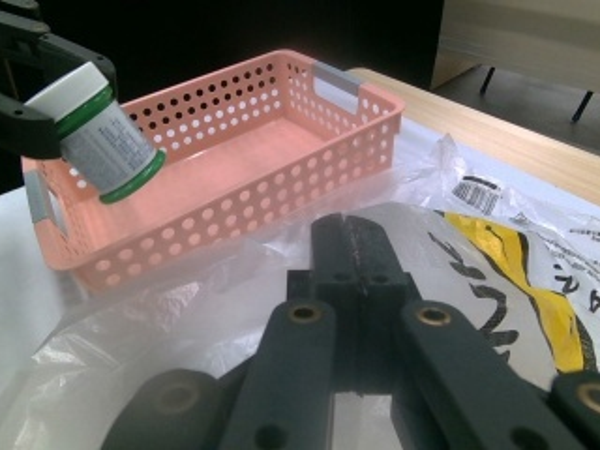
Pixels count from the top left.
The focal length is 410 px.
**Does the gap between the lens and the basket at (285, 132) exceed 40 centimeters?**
Yes

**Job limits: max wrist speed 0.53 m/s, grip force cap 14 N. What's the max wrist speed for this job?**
The max wrist speed is 0.53 m/s.

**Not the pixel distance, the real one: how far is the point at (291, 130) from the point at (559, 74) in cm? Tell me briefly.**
It's about 127.3 centimeters.

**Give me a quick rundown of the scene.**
A pink perforated basket with grey handles sits on a light surface, and a second gripper at the left holds a small white and green container over it. Clear plastic packaging with a yellow stripe and black handwriting lies in front of and beside the basket. This camera's own dark gripper fingers are in the foreground.

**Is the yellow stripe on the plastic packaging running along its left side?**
No, the yellow stripe is on the right side of the packaging.

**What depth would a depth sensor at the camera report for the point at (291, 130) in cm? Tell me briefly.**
That's 49.6 centimeters.

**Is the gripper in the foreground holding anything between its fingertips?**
No, its fingertips are closed together with nothing visible between them.

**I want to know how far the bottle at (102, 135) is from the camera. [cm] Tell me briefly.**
Approximately 17.4 centimeters.

